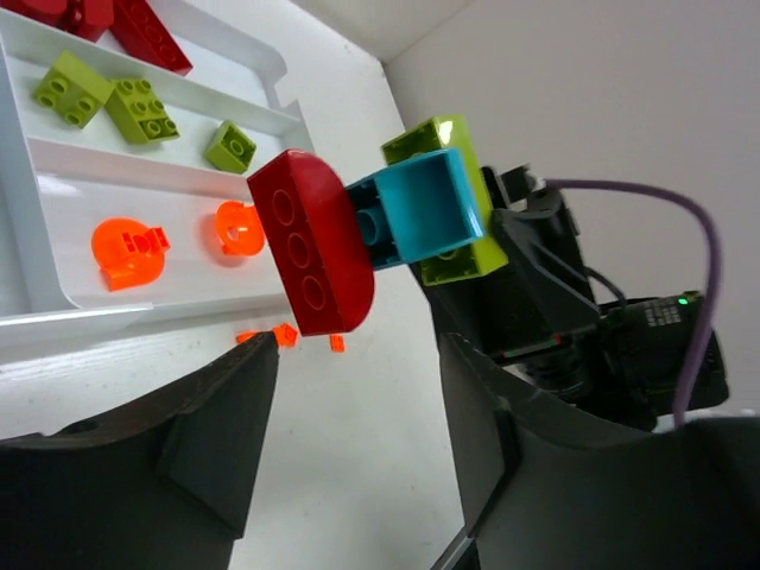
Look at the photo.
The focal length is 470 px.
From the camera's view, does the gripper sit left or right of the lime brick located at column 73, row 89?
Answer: Right
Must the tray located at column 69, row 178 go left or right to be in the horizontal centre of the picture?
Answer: Right
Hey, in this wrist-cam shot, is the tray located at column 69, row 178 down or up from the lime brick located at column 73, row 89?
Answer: Down
